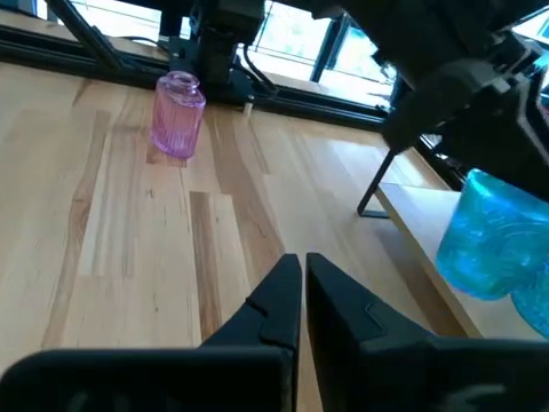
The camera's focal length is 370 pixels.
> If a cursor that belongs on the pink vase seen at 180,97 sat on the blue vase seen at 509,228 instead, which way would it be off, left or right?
right
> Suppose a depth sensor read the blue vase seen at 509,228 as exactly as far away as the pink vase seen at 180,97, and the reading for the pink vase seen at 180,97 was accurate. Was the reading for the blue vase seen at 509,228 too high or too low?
too high
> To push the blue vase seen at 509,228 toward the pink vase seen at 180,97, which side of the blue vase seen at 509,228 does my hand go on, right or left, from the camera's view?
right
